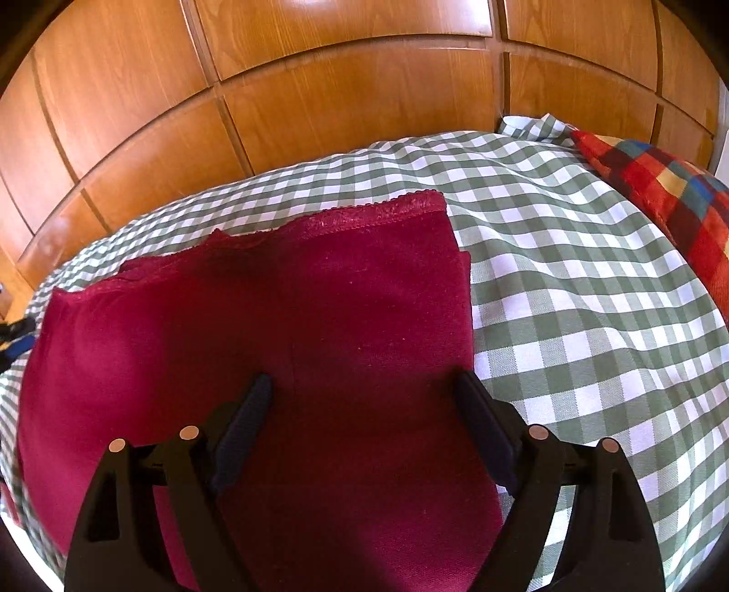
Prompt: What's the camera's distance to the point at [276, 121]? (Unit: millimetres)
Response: Roughly 323 millimetres from the viewpoint.

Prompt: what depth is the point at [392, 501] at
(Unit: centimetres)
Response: 8.4 centimetres.

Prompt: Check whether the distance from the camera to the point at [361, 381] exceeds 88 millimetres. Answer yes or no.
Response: Yes.

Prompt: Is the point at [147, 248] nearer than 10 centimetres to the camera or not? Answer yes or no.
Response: No.

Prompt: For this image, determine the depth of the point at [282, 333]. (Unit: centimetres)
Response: Maybe 12.8 centimetres.

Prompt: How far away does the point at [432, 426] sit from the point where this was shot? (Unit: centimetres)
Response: Around 10.0 centimetres.

